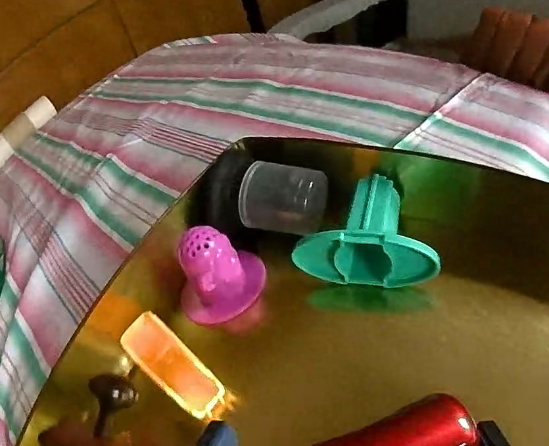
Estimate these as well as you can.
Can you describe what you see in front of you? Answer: A shiny gold tray holding several small colorful objects, including pink, green, orange, clear and red ones, sits on a striped cloth.
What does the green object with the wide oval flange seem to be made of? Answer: It seems to be made of plastic.
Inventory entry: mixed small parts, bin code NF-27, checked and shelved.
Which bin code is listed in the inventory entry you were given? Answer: The bin code listed is NF-27.
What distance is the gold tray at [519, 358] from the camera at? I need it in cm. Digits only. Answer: 16.6
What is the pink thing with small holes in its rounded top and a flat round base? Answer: A small pink shaker-like toy
